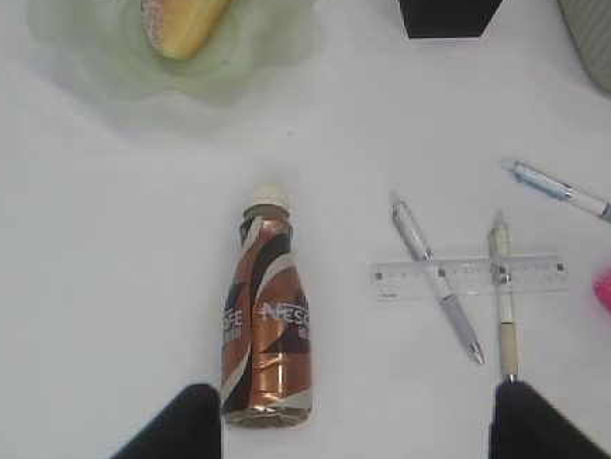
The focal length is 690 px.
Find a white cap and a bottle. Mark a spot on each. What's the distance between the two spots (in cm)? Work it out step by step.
White cap: at (266, 195), depth ≈ 48.3 cm
Bottle: at (266, 351), depth ≈ 42.5 cm
Difference in the image plane ≈ 10.1 cm
Depth difference = 48.3 − 42.5 = 5.8 cm
Total distance = √(difference in the image plane² + depth difference²) = √(10.1² + 5.8²) = 11.6 cm
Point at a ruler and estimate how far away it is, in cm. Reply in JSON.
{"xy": [397, 280], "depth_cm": 52.0}
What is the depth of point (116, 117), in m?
0.525
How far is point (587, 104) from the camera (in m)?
0.629
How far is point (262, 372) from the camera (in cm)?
42.0
